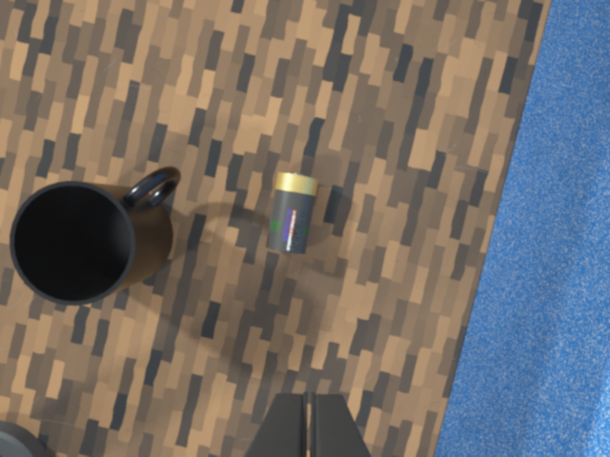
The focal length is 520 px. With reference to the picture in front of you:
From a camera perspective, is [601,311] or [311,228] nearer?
[311,228]

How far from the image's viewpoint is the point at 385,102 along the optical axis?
0.43m

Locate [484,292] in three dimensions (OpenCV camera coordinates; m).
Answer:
(0.348, 0.124, 0.996)

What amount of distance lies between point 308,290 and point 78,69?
0.867 feet

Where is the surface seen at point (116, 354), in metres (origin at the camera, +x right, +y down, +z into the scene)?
(-0.159, 0.107, 0.437)

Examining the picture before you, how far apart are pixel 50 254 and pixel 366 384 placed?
27.1 centimetres

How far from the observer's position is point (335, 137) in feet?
1.41

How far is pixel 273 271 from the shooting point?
17.12 inches

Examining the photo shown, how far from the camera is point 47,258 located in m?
0.37

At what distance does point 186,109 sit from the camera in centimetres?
42.9

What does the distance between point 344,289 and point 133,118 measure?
227 millimetres

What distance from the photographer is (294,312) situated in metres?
0.44

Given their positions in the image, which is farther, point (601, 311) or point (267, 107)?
point (601, 311)

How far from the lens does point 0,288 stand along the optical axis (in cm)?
43.4

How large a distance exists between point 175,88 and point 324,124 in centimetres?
12.7

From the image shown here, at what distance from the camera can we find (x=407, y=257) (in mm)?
435

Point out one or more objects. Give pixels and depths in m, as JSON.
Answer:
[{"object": "battery", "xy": [292, 212], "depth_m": 0.400}, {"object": "mug", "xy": [92, 237], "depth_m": 0.429}]
